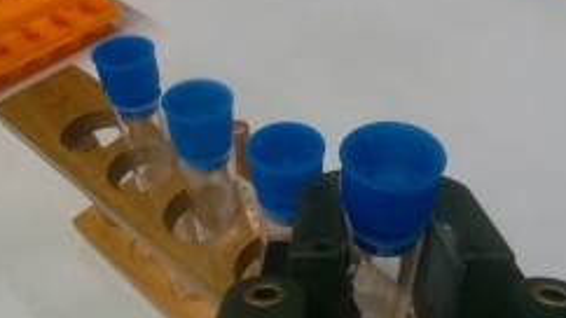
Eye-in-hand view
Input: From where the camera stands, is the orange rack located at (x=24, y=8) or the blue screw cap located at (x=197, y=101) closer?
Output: the blue screw cap
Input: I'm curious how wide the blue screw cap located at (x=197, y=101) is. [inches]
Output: 0.6 inches
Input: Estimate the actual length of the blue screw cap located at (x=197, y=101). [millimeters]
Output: 21 millimeters
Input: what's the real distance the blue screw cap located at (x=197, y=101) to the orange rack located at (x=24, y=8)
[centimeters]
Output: 27.3 centimeters
